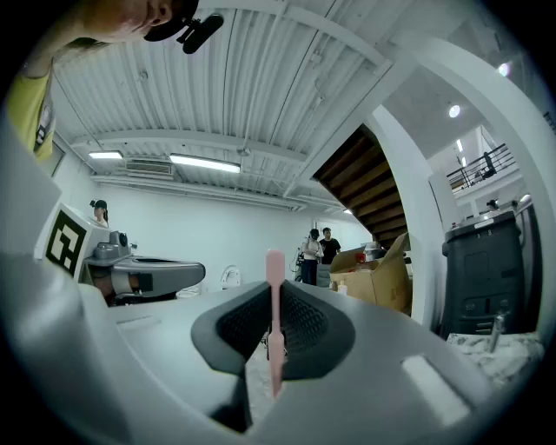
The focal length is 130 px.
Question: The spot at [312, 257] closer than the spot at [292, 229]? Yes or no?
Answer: Yes

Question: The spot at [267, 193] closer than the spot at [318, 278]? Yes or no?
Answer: No

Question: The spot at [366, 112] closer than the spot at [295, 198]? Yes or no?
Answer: Yes

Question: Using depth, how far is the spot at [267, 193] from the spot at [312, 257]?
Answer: 2.03 metres

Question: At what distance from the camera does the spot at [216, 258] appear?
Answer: 2.70 metres

